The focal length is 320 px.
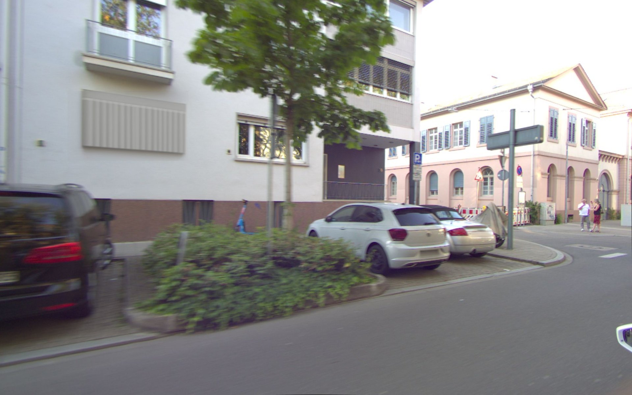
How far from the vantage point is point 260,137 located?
1644 cm

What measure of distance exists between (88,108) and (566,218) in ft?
93.3

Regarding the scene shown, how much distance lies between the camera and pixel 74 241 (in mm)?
3716

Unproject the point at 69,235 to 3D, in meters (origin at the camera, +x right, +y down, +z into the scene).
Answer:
(-2.69, 0.37, 3.51)

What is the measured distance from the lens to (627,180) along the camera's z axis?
3042 centimetres

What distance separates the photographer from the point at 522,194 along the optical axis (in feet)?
65.0

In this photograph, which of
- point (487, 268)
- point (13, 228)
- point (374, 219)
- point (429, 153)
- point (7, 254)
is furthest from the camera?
point (429, 153)

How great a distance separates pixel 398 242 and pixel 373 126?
2.30 m

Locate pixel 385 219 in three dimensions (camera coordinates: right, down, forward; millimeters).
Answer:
(1350, 382, 6527)

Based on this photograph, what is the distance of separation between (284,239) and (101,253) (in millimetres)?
4038

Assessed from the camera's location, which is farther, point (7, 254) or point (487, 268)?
point (487, 268)

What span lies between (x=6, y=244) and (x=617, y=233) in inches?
838

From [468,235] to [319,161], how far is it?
6.28 metres

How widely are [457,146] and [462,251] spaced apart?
62.8ft

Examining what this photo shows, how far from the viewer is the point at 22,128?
8.08 m

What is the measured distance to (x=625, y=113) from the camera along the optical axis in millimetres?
28998

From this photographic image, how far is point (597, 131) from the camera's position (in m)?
30.1

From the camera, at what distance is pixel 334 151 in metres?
15.9

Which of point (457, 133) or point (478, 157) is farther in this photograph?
point (457, 133)

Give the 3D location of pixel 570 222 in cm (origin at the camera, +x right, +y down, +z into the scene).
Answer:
(1623, 138, 2085)

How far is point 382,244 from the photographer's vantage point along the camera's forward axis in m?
6.30

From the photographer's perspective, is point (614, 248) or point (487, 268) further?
point (614, 248)

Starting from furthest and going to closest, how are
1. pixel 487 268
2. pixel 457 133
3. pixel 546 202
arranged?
pixel 457 133 > pixel 546 202 > pixel 487 268
